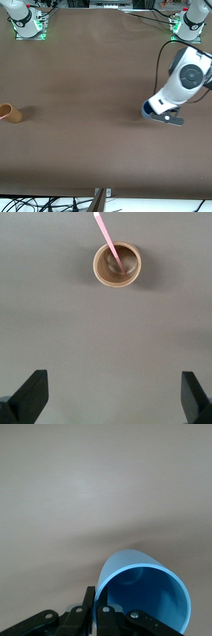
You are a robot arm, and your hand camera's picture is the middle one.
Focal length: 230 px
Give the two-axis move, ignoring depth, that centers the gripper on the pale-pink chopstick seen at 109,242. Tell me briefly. Shift it 2.4cm left and 11.9cm up.
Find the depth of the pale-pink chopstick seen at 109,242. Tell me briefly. That's 37.1cm.
